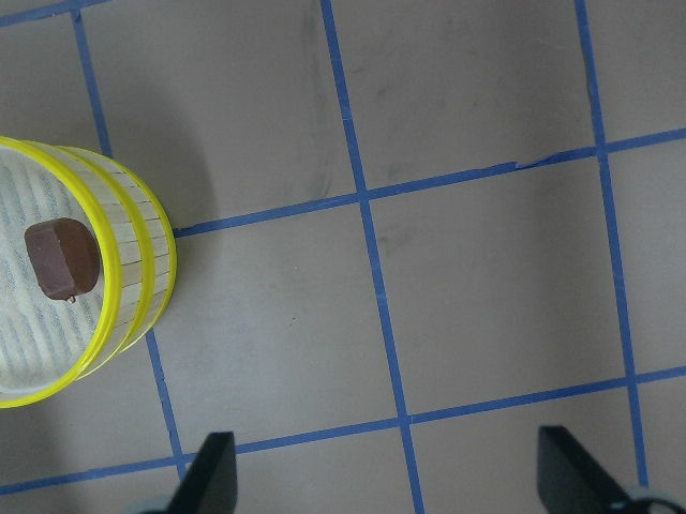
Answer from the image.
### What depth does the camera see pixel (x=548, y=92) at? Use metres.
Looks like 0.474 m.

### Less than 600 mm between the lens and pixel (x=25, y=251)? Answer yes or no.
yes

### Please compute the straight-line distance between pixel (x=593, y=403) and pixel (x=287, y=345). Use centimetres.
It's about 32.1 cm.

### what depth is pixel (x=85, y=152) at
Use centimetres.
I'd estimate 45.0 cm.

